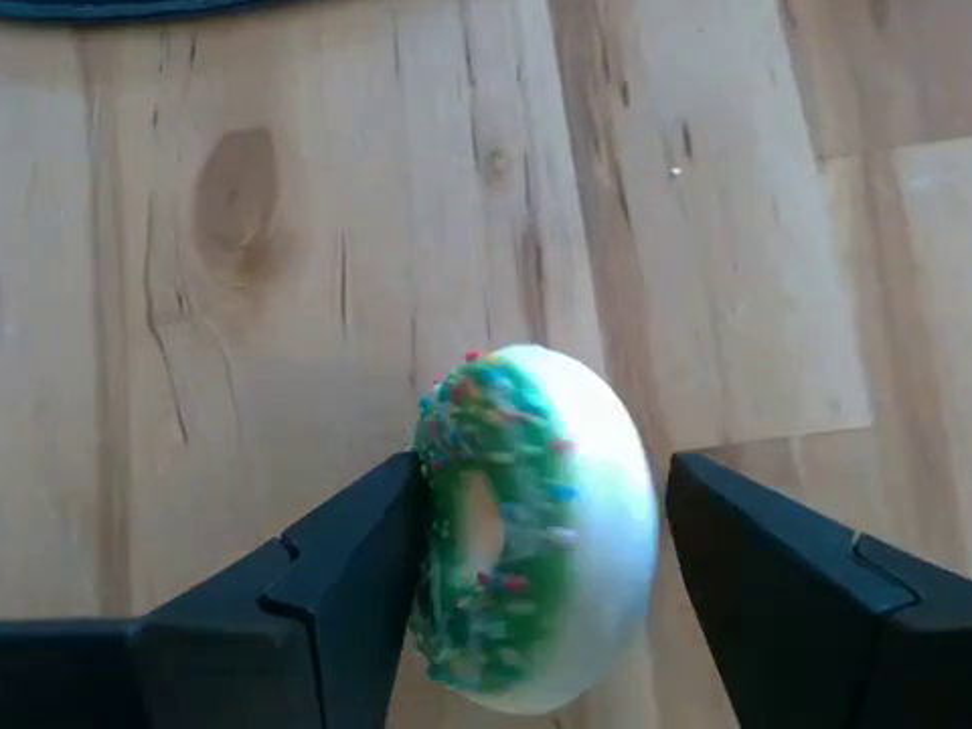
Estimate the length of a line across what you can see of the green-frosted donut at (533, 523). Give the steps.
True size ≈ 3.3 cm
Edge pixels: (431, 528), (660, 531)
Size in pixels = √((660 - 431)² + (531 - 528)²) = 229 px
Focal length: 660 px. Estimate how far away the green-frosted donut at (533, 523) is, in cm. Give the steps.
Depth = focal length · true size / size in pixels = 660 · 3.3 / 229 = 9.5 cm
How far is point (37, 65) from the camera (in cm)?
13.2
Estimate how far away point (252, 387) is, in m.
0.118
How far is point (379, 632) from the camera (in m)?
0.081
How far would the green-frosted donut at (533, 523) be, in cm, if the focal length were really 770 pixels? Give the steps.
Depth = focal length · true size / size in pixels = 770 · 3.3 / 229 = 11.1 cm
